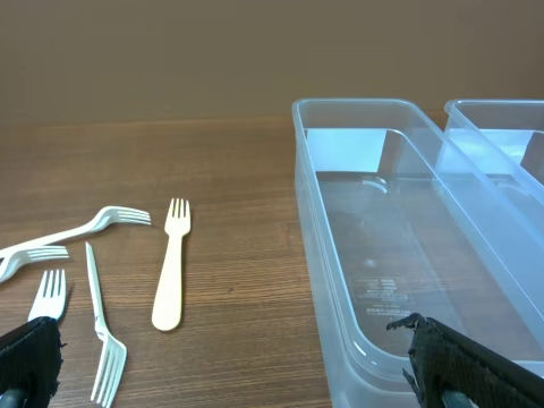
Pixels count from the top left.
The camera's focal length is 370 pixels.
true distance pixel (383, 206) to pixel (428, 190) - 6.9 centimeters
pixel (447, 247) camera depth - 37.2 centimeters
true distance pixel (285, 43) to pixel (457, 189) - 34.0 centimeters
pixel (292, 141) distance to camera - 54.2 centimeters
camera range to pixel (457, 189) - 35.0 centimeters
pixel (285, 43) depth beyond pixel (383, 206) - 13.3 centimeters
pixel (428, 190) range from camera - 44.8 centimeters
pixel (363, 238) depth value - 37.7 centimeters
